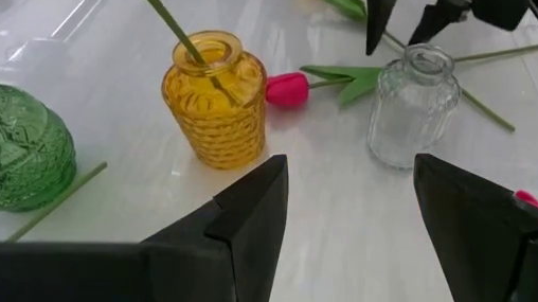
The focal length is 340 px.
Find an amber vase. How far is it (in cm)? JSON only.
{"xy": [218, 96], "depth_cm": 22.7}
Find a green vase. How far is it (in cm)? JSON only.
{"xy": [9, 145], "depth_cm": 21.4}
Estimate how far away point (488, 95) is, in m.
0.352
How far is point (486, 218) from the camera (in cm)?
6.7
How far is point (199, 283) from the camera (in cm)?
4.9
